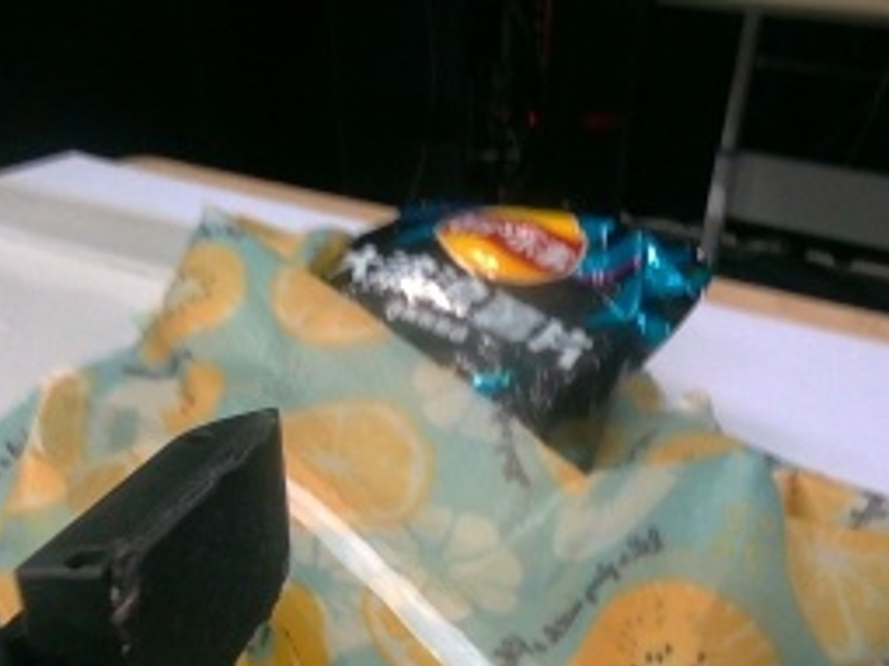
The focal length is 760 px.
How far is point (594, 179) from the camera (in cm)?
216.9
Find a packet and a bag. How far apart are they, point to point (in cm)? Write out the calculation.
Packet: pixel (531, 305), depth ≈ 28.7 cm
Bag: pixel (479, 611), depth ≈ 15.9 cm
Offset in the image plane ≈ 8.4 cm
Depth offset = 28.7 − 15.9 = 12.8 cm
Total distance = √(offset in the image plane² + depth offset²) = √(8.4² + 12.8²) = 15.3 cm
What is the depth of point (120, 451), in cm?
21.4
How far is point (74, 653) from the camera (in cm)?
6.2
